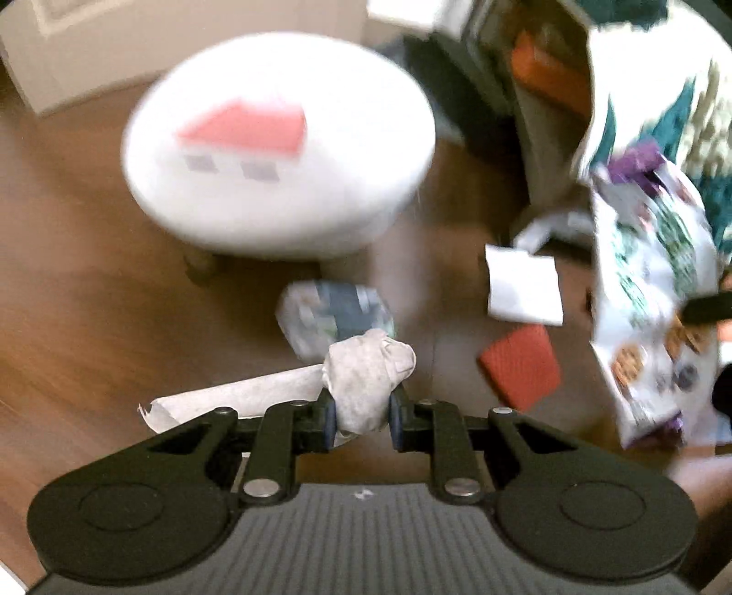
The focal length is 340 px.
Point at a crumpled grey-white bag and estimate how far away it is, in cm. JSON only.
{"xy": [333, 316], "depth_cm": 32.7}
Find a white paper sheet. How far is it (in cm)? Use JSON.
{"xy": [522, 289], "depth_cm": 42.7}
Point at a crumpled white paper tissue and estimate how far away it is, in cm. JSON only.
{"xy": [367, 370], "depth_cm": 13.1}
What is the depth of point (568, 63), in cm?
36.6
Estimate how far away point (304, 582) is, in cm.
3.8
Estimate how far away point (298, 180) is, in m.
0.230
